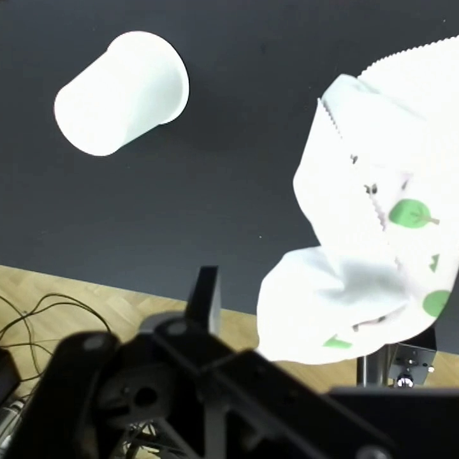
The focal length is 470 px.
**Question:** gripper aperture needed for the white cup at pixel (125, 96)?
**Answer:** Edge to edge, the white cup at pixel (125, 96) spans 7.5 cm.

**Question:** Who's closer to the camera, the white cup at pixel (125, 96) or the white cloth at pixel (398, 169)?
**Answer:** Comparing the white cup at pixel (125, 96) and the white cloth at pixel (398, 169), the smaller distance from the camera belongs to the white cloth.

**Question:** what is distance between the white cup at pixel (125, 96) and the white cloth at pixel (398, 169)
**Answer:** Measured point to point, the white cup at pixel (125, 96) and the white cloth at pixel (398, 169) are 26.1 cm apart.

